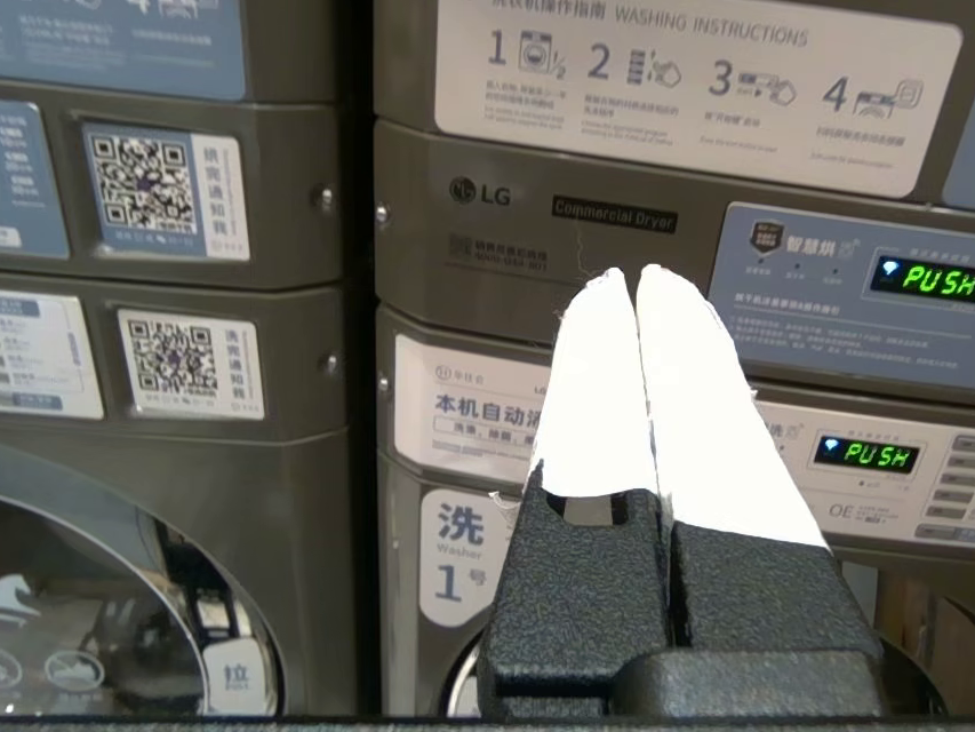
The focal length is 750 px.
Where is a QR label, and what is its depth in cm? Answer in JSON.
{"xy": [190, 352], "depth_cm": 54.9}
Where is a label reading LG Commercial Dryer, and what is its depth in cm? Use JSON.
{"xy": [703, 81], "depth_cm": 41.4}
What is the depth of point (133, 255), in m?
0.512
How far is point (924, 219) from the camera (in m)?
0.437
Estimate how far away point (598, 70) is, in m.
0.418
